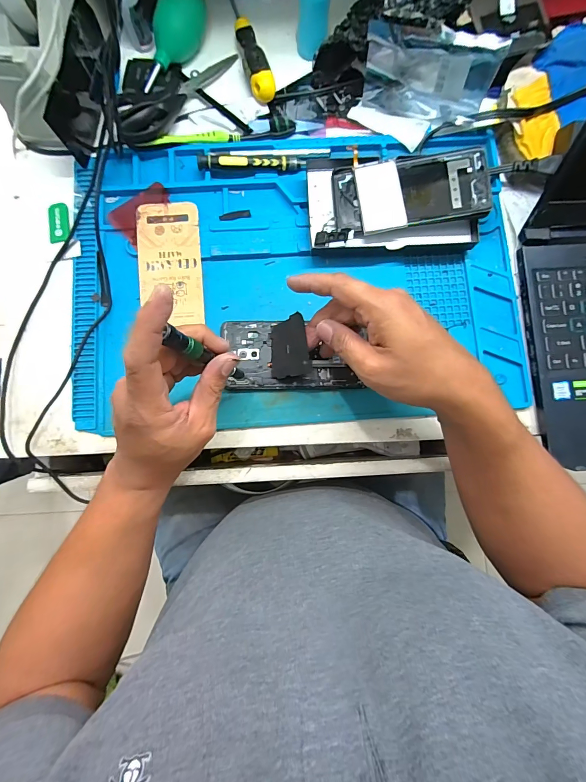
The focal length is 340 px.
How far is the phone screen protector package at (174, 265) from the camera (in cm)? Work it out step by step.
Edges: (168, 202), (176, 326)
Physical size parallel to the image plane ≈ 13.5 cm
Size in the image = sqrt((176 - 168)^2 + (326 - 202)^2) = 124 px
Distance from the camera = focal length * physical size / size in the image = 340 * 13.5 / 124 = 37.0 cm
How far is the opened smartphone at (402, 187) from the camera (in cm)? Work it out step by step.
Edges: (332, 204), (490, 178)
Physical size parallel to the image plane ≈ 17.0 cm
Size in the image = sqrt((490 - 332)^2 + (204 - 178)^2) = 160 px
Distance from the camera = focal length * physical size / size in the image = 340 * 17.0 / 160 = 36.1 cm
